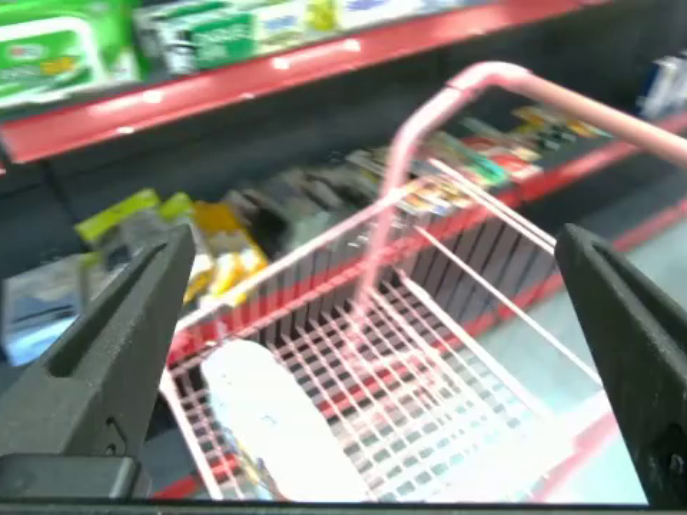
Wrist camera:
Compute the norm of the vector from the surface at 355,85 to the white pack at 262,415. No need to be exact.
Somewhere around 29 inches.

Using depth, how far is the surface at 304,156 from the surface at 296,469? No need to be exact.
Estimated: 28 inches.

Estimate the camera's range to the surface at 304,156. No need to be exact.
Somewhere near 40 inches.

please estimate depth for the white pack at 262,415
No need to be exact.
Roughly 19 inches from the viewpoint.

